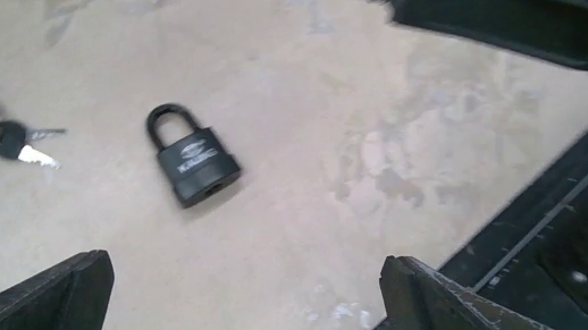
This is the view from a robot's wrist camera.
whats the distance to the key at pixel <8, 145> from the gripper fingers

316 mm

Tell me the sideways distance I'd have to cover to line up with the black padlock at pixel <199, 166>.

left 50 mm

how far is the black padlock at pixel <199, 166> in front of gripper along the direction its pointing

190 mm

